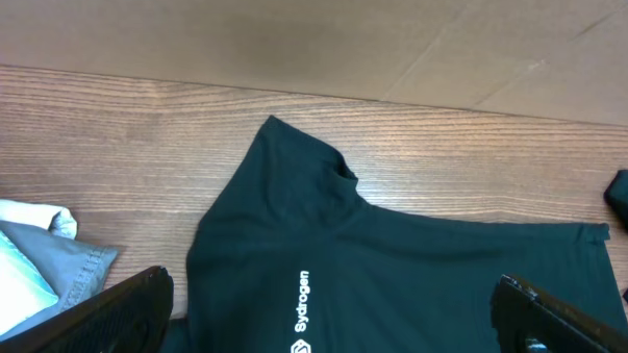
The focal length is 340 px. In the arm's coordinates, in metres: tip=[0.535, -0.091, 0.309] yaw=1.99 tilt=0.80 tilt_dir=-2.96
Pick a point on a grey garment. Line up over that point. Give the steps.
Grey garment: at (73, 262)
Where the gripper would land: (267, 278)
Error right in the picture ≈ -0.178 m
Error up in the picture ≈ 0.011 m
Picture right, in the arm's axes = (cos(yaw), sin(yaw)) = (cos(1.99), sin(1.99)) = (-0.407, 0.913)
Picture up, in the arm's axes = (-sin(yaw), cos(yaw)) = (-0.913, -0.407)
Move = error right * picture right + error up * picture up = -0.178 * (-0.407, 0.913) + 0.011 * (-0.913, -0.407) = (0.062, -0.167) m
Target = tip + move = (0.535, -0.091) + (0.062, -0.167) = (0.597, -0.258) m
Length of the move = sqrt(0.062^2 + (-0.167)^2) = 0.178 m
Lined up already (within 0.02 m)? 0.178 >= 0.02, so no
